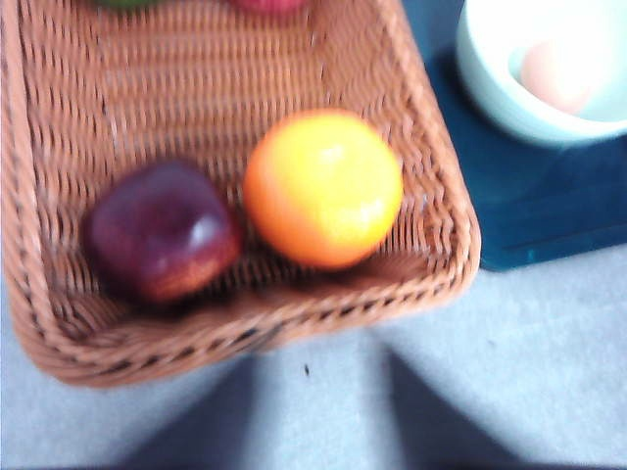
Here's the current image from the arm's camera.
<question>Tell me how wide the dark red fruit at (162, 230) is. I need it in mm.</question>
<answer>Approximately 54 millimetres.</answer>
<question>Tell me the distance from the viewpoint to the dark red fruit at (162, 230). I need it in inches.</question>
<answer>Somewhere near 6.8 inches.</answer>
